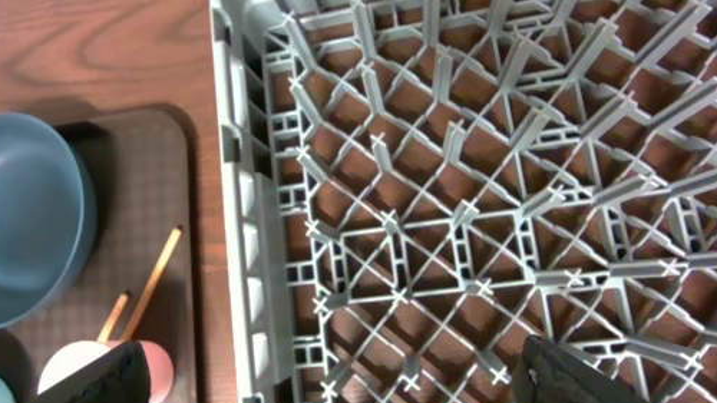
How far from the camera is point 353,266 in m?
0.388

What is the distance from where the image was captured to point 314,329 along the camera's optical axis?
38.8 cm

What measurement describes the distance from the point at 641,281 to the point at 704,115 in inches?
5.39

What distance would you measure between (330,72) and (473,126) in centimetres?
13.3

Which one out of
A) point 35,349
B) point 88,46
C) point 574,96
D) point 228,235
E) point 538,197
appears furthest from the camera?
point 88,46

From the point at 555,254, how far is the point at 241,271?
0.783ft

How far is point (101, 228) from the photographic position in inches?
17.07

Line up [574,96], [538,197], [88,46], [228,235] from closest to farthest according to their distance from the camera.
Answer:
[228,235] < [538,197] < [574,96] < [88,46]

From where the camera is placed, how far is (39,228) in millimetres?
439

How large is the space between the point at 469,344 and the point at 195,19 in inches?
15.73

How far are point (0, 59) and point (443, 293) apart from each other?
0.532 m

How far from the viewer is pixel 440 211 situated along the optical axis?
1.261ft

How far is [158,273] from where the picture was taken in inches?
16.28

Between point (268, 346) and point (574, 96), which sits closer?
point (268, 346)

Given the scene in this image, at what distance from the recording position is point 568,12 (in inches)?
15.22

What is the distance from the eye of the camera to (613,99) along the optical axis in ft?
1.189

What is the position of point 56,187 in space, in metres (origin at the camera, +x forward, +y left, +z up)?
(0.441, 0.301, 0.014)

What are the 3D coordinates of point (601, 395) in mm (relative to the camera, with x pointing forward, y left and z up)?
(70, -36, -28)

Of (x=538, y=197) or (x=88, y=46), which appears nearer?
(x=538, y=197)

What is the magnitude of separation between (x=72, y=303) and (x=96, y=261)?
0.046 metres

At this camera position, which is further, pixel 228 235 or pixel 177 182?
pixel 177 182

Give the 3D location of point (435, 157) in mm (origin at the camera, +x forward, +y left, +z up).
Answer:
(396, -63, 37)

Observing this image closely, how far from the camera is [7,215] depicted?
446 mm
